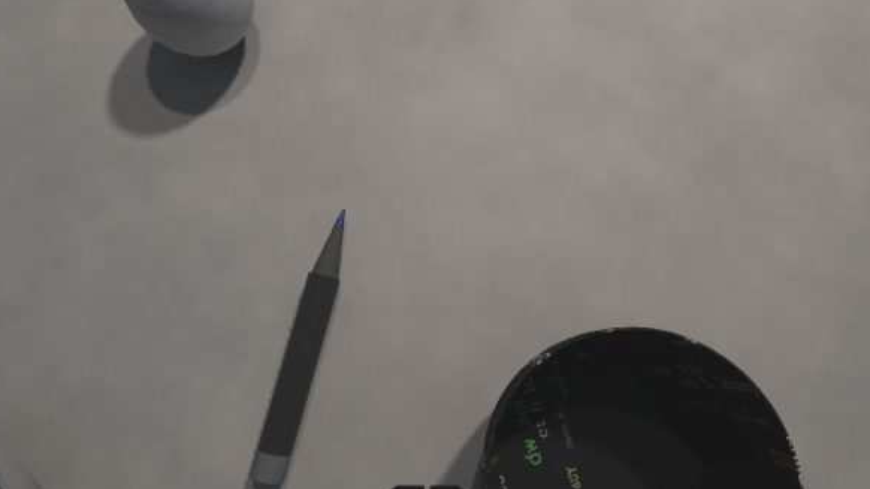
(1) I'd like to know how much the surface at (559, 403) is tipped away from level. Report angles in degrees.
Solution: 0°.
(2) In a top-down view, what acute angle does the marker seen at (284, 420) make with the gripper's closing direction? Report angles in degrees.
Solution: 77°.
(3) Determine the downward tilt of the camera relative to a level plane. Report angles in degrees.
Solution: 78°.
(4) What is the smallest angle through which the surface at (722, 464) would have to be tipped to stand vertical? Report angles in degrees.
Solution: 20°.
